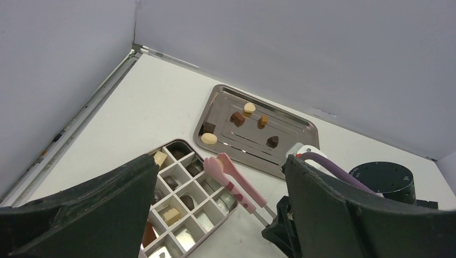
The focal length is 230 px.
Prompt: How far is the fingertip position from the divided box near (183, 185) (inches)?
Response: around 11.2 inches

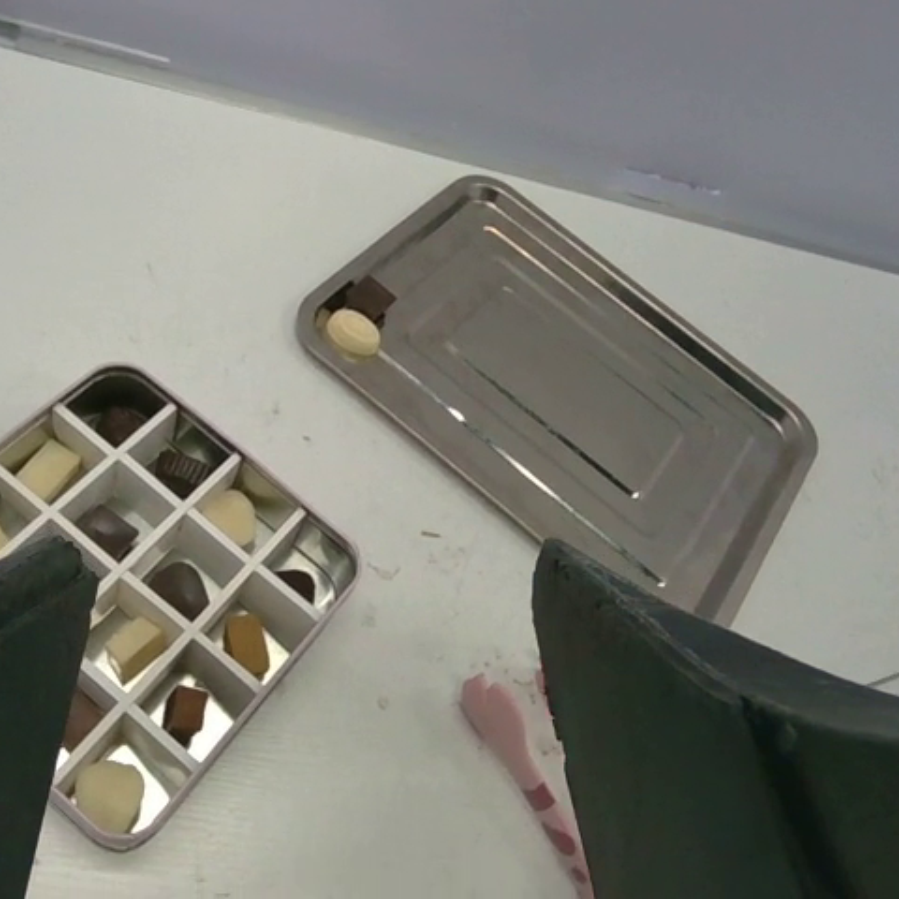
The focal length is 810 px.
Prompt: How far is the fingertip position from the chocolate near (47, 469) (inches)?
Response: around 11.8 inches

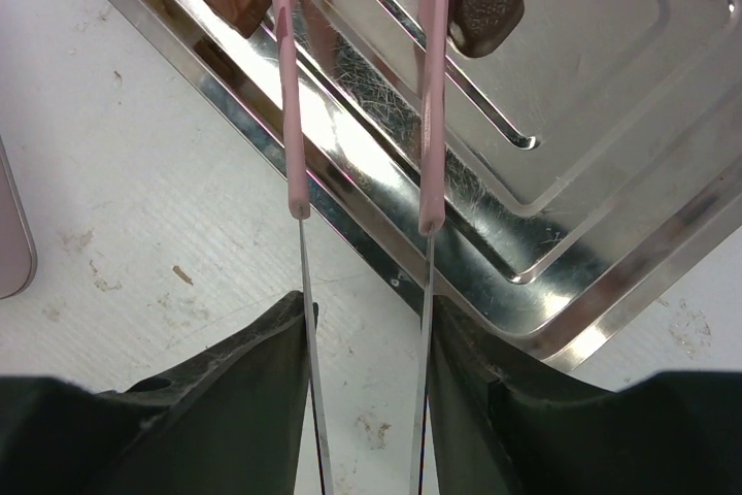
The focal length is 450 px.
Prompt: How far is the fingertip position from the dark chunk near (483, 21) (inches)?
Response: around 4.9 inches

